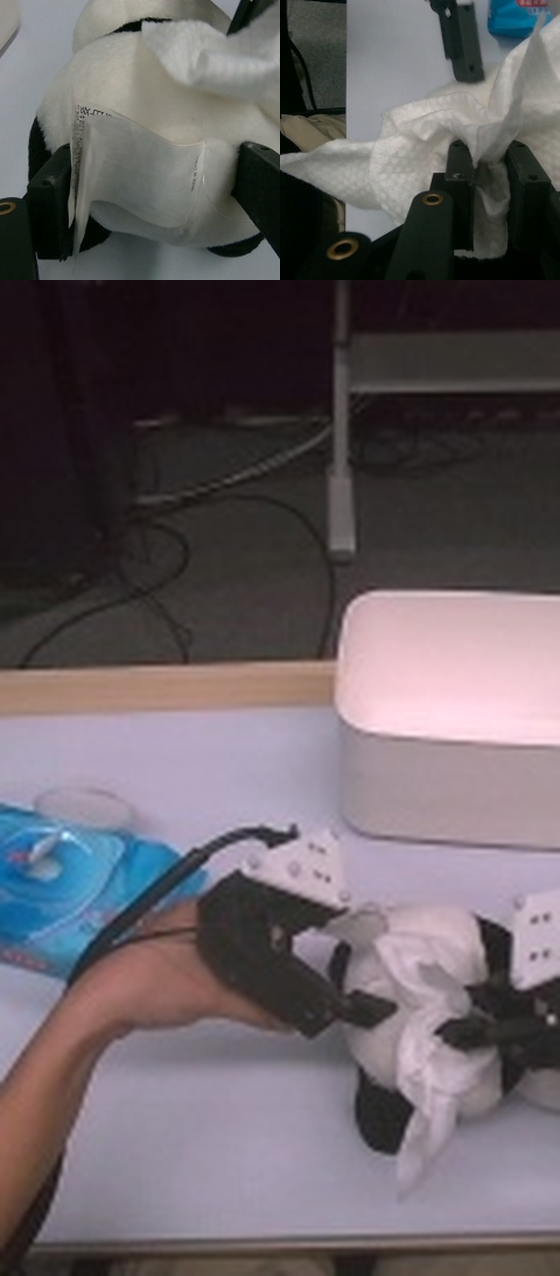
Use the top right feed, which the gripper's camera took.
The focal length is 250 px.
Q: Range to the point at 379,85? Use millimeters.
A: 291
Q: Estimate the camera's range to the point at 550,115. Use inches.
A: 3.9
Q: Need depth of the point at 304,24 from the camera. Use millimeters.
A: 1459
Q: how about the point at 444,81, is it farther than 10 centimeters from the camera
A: Yes
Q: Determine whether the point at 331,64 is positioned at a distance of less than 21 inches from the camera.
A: No
